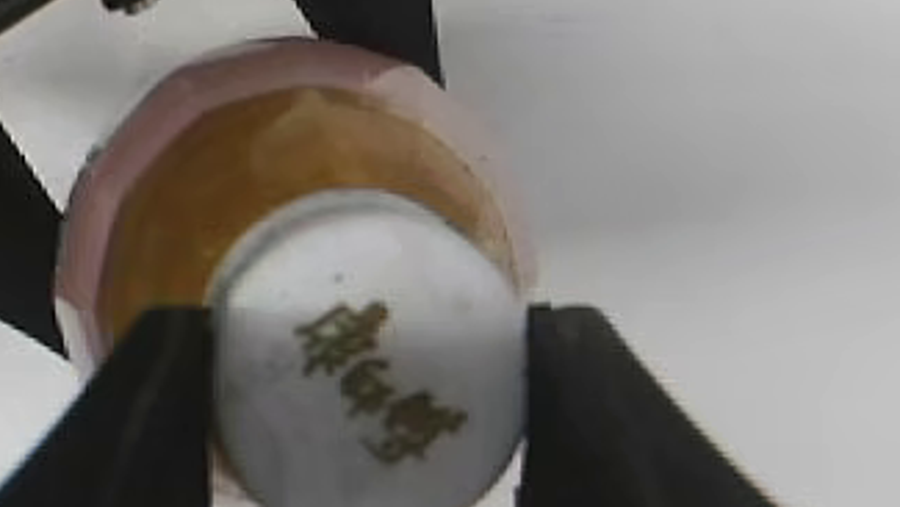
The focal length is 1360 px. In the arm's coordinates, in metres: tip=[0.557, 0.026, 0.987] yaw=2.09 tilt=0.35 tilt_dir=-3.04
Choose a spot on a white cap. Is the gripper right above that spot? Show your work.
White cap: at (369, 336)
Where the gripper would land: (372, 411)
Error right in the picture ≈ 0.000 m
Error up in the picture ≈ 0.007 m
Picture right, in the arm's axes = (cos(yaw), sin(yaw)) = (cos(2.09), sin(2.09)) = (-0.496, 0.868)
Picture up, in the arm's axes = (-sin(yaw), cos(yaw)) = (-0.868, -0.496)
Move = error right * picture right + error up * picture up = 0.000 * (-0.496, 0.868) + 0.007 * (-0.868, -0.496) = (-0.006, -0.003) m
Goal = tip + move = (0.557, 0.026) + (-0.006, -0.003) = (0.551, 0.023) m
Distance to move = sqrt((-0.006)^2 + (-0.003)^2) = 0.007 m
Lined up (within 0.02 m)? 0.007 < 0.02, so yes
